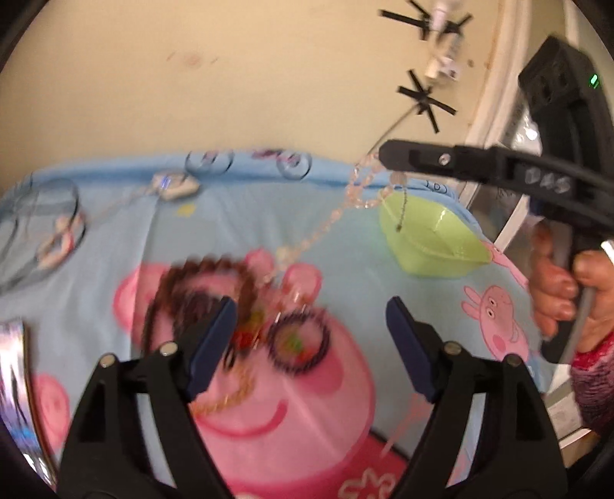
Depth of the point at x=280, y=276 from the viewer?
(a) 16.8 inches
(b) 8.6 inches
b
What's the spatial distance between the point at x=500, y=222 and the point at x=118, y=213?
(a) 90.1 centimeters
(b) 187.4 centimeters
a
